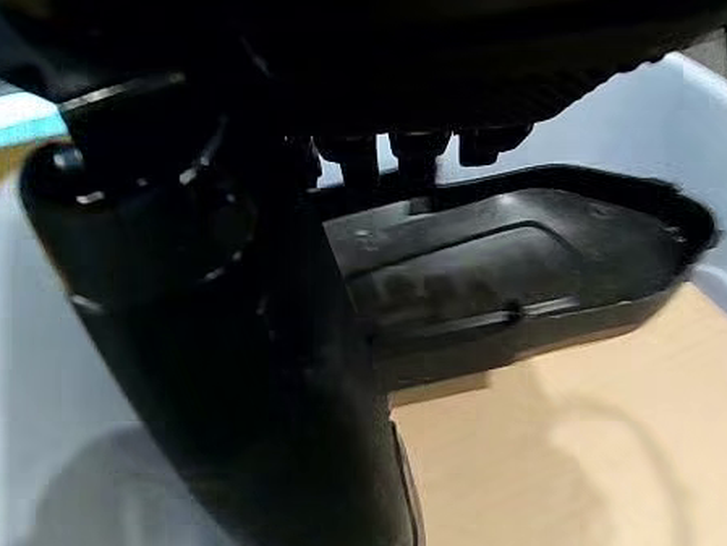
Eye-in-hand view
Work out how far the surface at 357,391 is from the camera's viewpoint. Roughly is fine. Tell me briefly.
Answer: 8 centimetres, roughly.
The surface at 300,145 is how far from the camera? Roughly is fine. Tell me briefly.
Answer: Looks like 8 centimetres.
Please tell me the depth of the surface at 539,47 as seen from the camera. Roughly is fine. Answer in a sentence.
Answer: The surface at 539,47 sits about 6 centimetres away.
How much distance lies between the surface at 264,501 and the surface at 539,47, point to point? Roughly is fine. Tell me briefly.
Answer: 7 centimetres or so.
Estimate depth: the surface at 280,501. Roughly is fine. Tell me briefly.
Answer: 8 centimetres.
